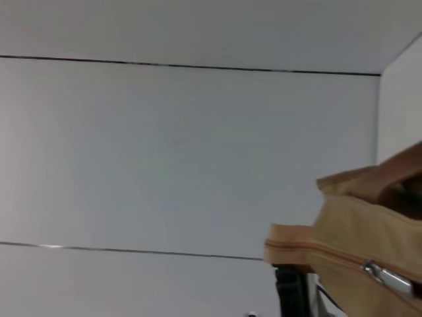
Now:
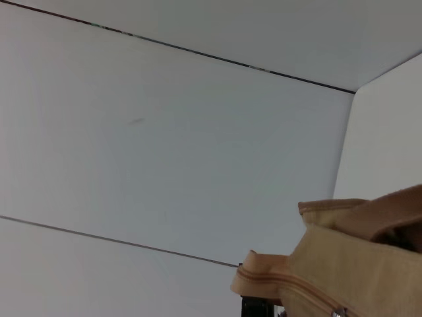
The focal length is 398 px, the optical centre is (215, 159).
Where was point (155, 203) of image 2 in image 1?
[208, 213]
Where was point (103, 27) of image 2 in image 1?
[135, 63]
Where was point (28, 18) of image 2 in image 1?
[70, 69]
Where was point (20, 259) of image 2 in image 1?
[97, 282]
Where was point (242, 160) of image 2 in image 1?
[282, 160]
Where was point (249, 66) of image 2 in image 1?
[272, 70]
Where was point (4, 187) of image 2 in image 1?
[74, 220]
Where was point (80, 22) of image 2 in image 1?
[115, 63]
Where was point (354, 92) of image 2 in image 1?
[379, 74]
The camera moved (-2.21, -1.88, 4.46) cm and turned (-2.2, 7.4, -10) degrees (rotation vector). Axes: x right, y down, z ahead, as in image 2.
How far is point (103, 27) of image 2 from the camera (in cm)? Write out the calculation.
Match in image 1: (135, 63)
Lens distortion: small
Corrected for the turn = (135, 63) rotated by (2.2, -7.4, 10) degrees = (99, 26)
Parallax in x = 99 - 103 = -4 px, too small to triangulate
Depth by eye ≈ 78.6 cm
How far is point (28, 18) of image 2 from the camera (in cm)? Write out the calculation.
Match in image 1: (70, 69)
Lens distortion: small
Corrected for the turn = (70, 69) rotated by (2.2, -7.4, 10) degrees = (28, 17)
Parallax in y = 17 - 18 = -1 px, too small to triangulate
Depth by eye ≈ 77.5 cm
